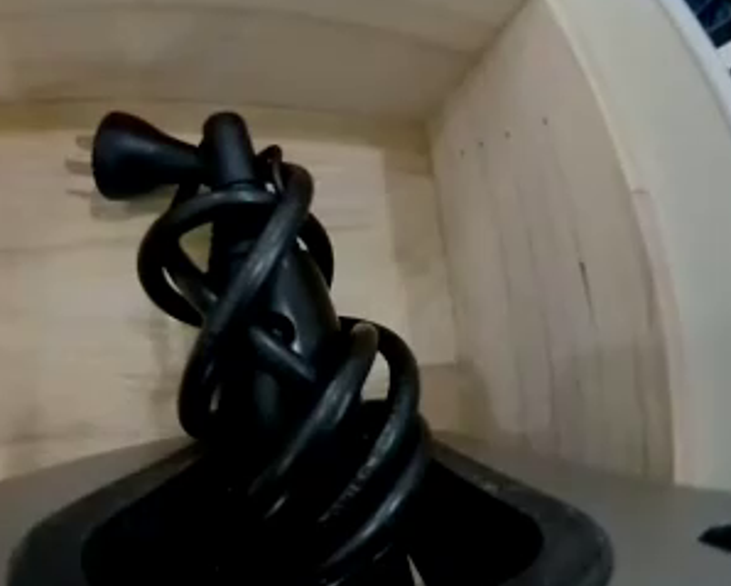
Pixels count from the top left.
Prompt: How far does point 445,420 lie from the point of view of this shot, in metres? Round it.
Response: Estimated at 0.14 m.

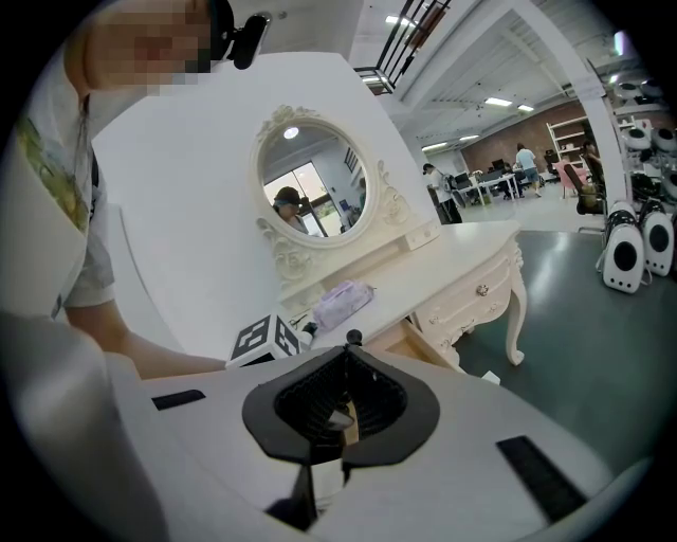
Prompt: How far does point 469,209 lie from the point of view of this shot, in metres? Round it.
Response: Estimated at 4.02 m.

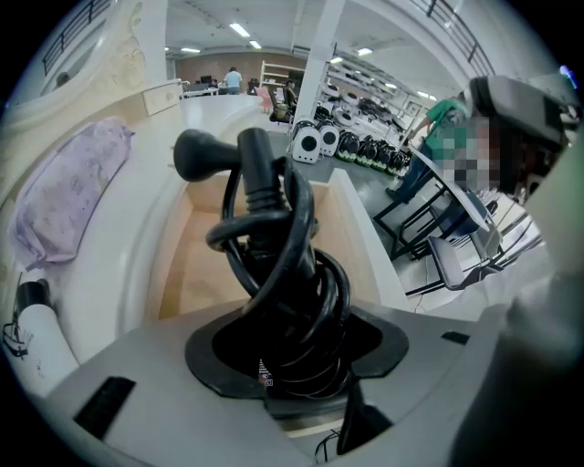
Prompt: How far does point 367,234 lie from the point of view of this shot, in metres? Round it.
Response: Estimated at 0.15 m.

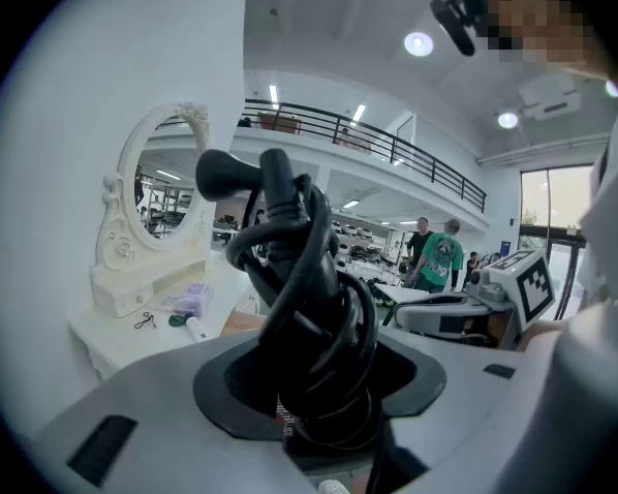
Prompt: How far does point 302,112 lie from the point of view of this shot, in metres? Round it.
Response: Estimated at 3.05 m.

